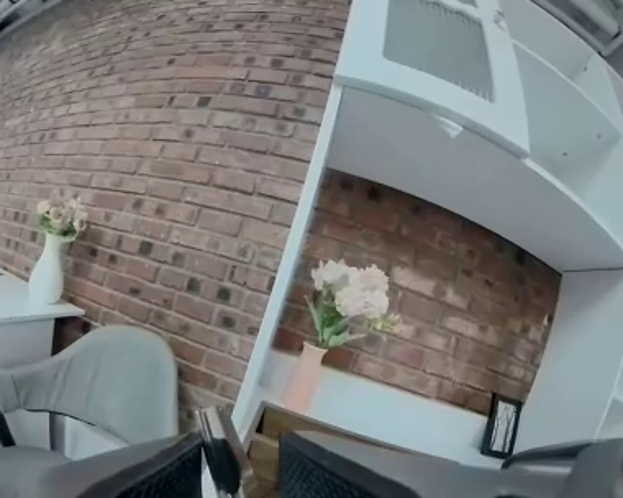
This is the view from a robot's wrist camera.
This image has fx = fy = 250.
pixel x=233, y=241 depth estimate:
60.6 cm.
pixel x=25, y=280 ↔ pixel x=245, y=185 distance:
89.8 cm.
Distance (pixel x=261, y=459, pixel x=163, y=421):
41.4 cm.
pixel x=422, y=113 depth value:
35.2 cm.
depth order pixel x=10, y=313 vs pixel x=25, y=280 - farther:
Pixel x=25, y=280.
